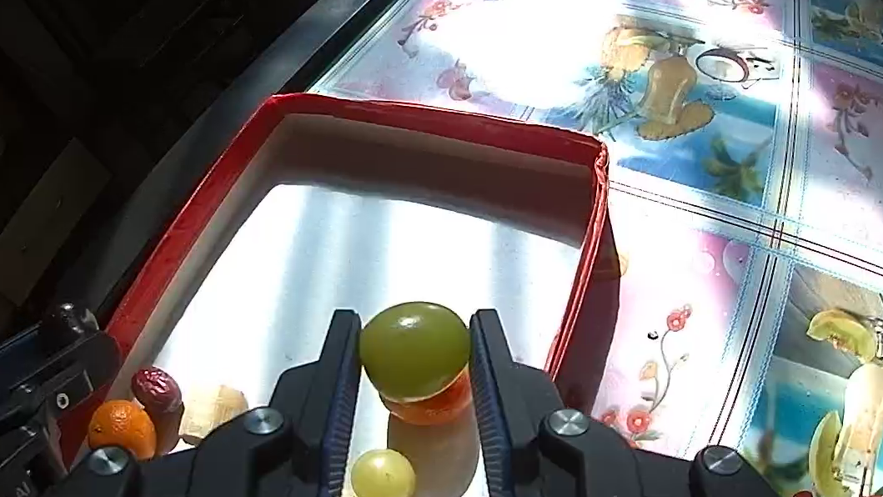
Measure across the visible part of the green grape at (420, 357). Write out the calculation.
Physical span ~ 2.3 cm
Edge pixels: (394, 306), (438, 391)
Span in pixels = sqrt((438 - 394)**2 + (391 - 306)**2) = 96 px
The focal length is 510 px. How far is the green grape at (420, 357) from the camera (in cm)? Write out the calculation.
Depth = focal length * physical span / span in pixels = 510 * 2.3 / 96 = 12.2 cm
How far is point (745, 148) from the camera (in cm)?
21.8
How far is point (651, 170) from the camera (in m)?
0.229
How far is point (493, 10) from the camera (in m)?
0.344
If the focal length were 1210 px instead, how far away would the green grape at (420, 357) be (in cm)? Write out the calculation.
Depth = focal length * physical span / span in pixels = 1210 * 2.3 / 96 = 29.0 cm
